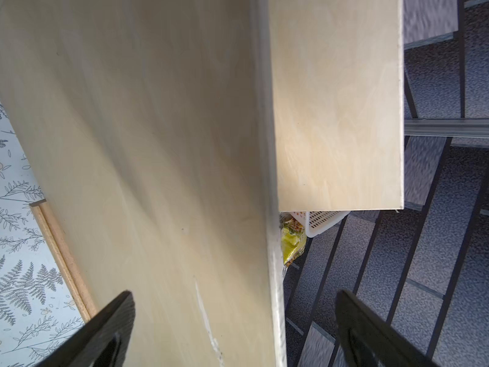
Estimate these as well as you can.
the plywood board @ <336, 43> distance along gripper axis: 12.7cm
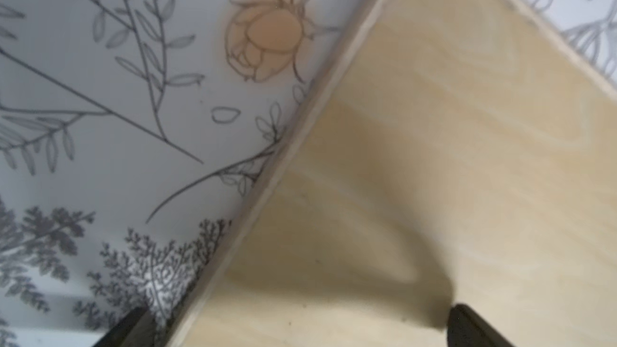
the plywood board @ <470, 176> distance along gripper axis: 1.7cm
